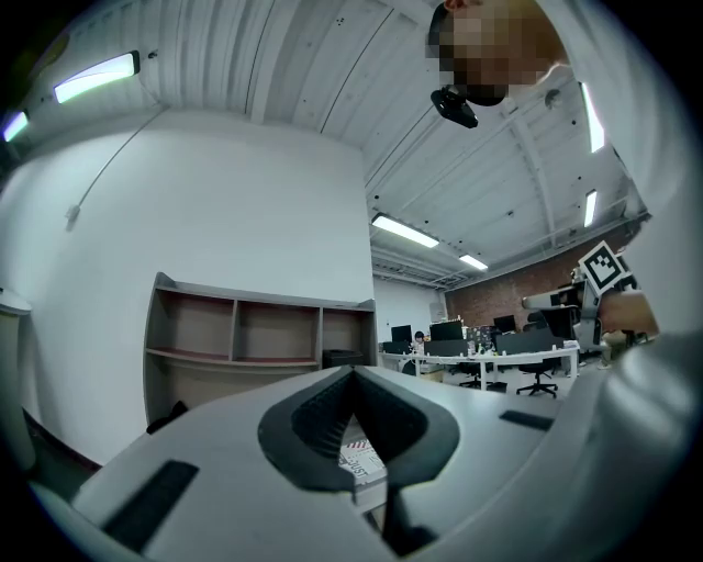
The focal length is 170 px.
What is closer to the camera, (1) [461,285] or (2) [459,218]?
(2) [459,218]

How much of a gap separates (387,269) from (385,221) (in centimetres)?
282.9

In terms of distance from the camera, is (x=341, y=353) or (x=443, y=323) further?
(x=443, y=323)

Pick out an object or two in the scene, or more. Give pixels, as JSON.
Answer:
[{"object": "box", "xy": [361, 462]}]

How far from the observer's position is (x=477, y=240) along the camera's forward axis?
3183mm

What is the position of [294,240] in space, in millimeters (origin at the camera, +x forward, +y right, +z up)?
(813, -287, 213)

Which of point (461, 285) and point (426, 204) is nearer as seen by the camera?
point (426, 204)

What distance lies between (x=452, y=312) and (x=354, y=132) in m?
6.144

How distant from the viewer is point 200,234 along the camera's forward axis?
595 millimetres

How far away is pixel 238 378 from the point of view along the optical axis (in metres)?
0.521

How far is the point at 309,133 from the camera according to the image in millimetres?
1196

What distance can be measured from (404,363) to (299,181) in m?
4.506

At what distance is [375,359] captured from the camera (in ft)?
2.299

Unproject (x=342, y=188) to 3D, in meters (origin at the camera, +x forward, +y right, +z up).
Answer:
(1.119, -0.063, 0.693)

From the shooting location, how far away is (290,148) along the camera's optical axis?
1015mm

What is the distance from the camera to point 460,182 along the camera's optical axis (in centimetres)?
184.3

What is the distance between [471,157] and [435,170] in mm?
493

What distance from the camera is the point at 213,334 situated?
0.523m
